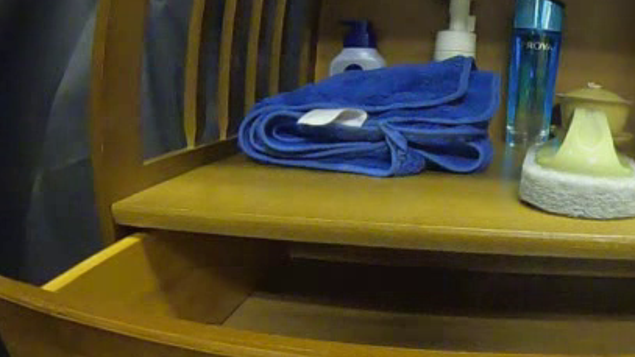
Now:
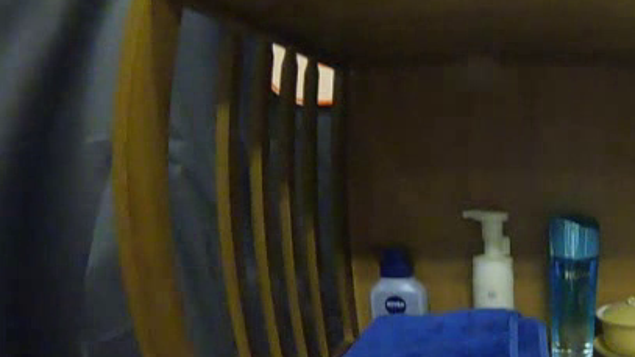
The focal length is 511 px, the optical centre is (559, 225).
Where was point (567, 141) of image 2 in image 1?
out of view
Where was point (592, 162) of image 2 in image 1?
out of view
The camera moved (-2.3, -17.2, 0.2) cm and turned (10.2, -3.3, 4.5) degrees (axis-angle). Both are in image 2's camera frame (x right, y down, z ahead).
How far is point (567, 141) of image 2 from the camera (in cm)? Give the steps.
Match in image 1: out of view, so can't triangulate
Depth ≈ 57.0 cm
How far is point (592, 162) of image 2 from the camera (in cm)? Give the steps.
Match in image 1: out of view, so can't triangulate
Depth ≈ 57.6 cm
